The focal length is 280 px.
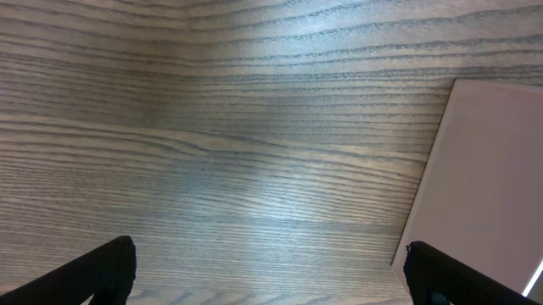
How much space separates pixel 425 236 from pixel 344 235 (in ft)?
0.217

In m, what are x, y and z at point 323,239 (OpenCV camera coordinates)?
(0.046, 0.078, 0.251)

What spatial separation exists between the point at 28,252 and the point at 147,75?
0.189 metres

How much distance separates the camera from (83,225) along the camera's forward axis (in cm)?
22.6

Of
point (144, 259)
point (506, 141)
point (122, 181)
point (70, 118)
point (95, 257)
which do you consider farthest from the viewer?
point (144, 259)

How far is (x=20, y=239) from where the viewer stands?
226 millimetres

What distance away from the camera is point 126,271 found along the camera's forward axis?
0.089 metres

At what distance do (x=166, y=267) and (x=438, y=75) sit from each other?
275mm

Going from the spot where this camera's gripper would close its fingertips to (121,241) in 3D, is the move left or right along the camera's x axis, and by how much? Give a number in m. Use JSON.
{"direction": "left", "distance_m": 0.047}

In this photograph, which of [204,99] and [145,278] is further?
[145,278]

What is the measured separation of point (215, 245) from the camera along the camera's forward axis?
0.800 ft

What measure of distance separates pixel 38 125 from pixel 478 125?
300 mm

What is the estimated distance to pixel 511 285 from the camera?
14.9cm

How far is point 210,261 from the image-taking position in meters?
0.251

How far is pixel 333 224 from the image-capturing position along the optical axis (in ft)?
0.802

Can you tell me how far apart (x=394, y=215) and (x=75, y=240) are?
277 mm

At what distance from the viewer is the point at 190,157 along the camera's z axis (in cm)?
21.0

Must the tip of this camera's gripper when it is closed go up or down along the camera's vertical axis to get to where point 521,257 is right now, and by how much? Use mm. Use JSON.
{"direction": "down", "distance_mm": 22}

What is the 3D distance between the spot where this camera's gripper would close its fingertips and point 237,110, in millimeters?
124

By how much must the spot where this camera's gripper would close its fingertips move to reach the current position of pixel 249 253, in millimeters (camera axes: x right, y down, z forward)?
(-21, 58, 155)

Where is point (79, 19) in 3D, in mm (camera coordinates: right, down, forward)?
(-120, -83, 169)

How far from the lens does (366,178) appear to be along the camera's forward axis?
0.751 feet

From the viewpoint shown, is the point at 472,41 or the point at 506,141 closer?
the point at 506,141

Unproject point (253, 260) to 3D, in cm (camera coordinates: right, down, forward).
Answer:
(-1.8, 9.9, 25.4)

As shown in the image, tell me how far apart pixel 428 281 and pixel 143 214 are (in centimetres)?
21.1

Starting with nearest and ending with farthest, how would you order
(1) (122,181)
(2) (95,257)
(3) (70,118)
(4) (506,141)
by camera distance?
(2) (95,257) < (4) (506,141) < (3) (70,118) < (1) (122,181)
